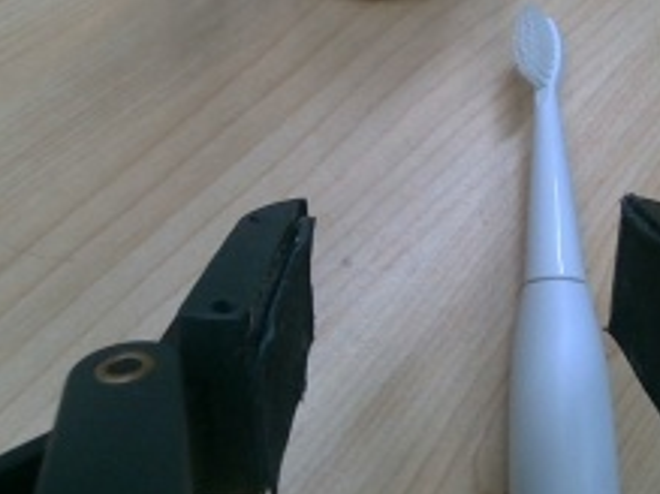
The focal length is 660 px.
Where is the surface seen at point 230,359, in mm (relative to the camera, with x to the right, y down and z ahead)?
(-10, 12, 72)

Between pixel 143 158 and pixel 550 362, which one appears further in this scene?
pixel 143 158

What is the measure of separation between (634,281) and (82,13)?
0.19m

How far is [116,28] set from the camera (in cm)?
21.1

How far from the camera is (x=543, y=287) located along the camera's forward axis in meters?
0.16

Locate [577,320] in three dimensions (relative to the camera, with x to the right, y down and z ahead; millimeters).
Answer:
(58, 17, 150)

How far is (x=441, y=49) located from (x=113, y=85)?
10.2 cm

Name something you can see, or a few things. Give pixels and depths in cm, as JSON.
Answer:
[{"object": "slim white plastic electric toothbrush", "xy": [556, 302], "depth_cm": 15.3}]

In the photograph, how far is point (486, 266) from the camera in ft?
0.58

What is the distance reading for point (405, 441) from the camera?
0.540ft

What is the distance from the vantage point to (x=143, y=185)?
19.3 cm

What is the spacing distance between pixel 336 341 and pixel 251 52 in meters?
0.09

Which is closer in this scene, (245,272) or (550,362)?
(245,272)

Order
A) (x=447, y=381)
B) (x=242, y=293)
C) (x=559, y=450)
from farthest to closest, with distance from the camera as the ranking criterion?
(x=447, y=381) → (x=559, y=450) → (x=242, y=293)

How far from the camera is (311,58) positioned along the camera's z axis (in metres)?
0.20

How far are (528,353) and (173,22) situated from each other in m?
0.15

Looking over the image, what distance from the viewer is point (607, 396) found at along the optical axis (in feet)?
0.48

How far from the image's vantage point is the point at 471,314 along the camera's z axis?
172 millimetres
